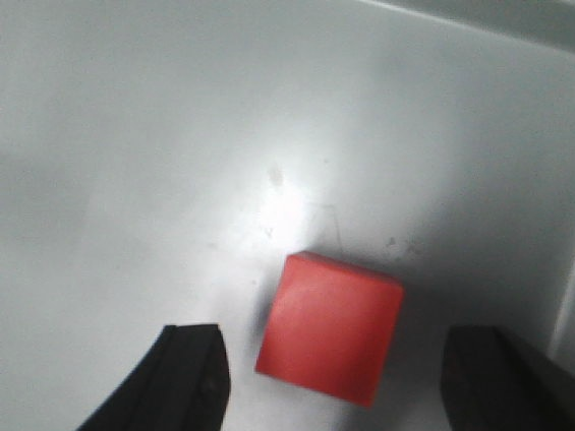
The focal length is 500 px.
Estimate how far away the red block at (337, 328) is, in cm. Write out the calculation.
Real span: about 3.4 cm
Opposite edges: (272, 309), (388, 344)
Span in the image = sqrt((388 - 272)^2 + (344 - 309)^2) = 121 px
Distance = focal length * real span / span in the image = 500 * 3.4 / 121 = 14.0 cm
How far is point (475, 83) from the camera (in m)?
0.17
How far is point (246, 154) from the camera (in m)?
0.18
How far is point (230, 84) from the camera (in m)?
0.18
